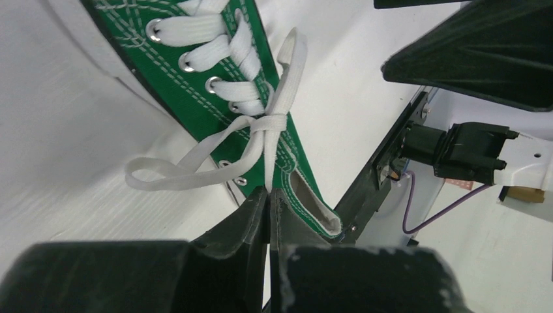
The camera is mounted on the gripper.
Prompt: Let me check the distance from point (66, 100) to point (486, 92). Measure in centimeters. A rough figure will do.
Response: about 21 centimetres

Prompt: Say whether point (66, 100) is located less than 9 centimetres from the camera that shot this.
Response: no

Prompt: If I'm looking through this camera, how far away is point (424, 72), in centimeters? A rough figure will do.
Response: about 15 centimetres

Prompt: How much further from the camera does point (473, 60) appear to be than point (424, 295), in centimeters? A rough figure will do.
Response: about 11 centimetres

